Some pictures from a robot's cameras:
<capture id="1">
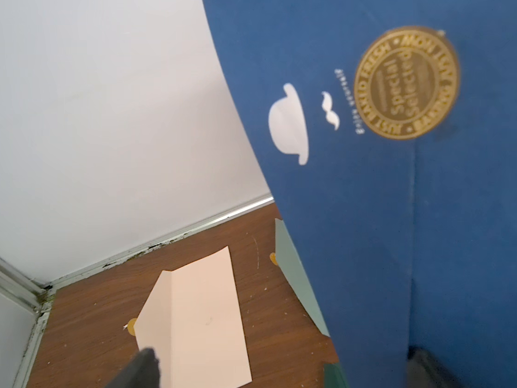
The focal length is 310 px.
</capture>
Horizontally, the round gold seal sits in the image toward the right.
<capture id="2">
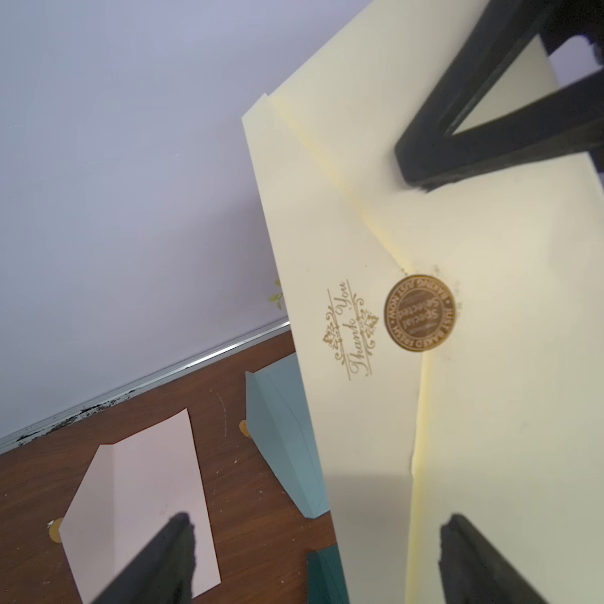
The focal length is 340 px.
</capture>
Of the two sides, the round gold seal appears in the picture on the right.
